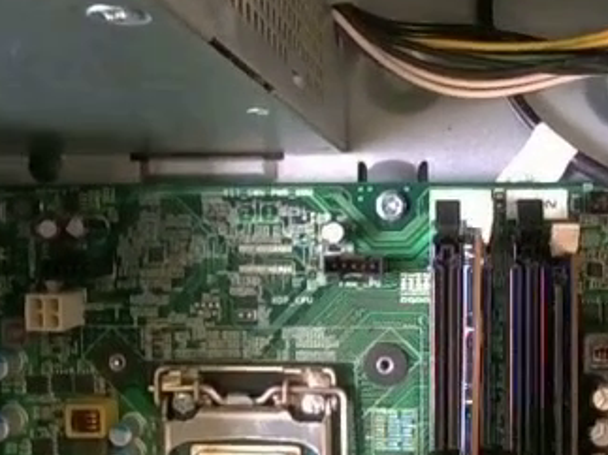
How far back from point (256, 89) is point (130, 219) along the optical axis? Answer in cm. Answer: 9.6 cm.
How far is point (364, 57) from me, looking through this camera? Answer in cm. Answer: 21.1 cm.
How far does the camera sit from point (270, 361)? Answer in cm. Answer: 20.7 cm.
Calculate the distance from point (130, 219) to point (123, 450). Answer in cm. Answer: 6.4 cm.
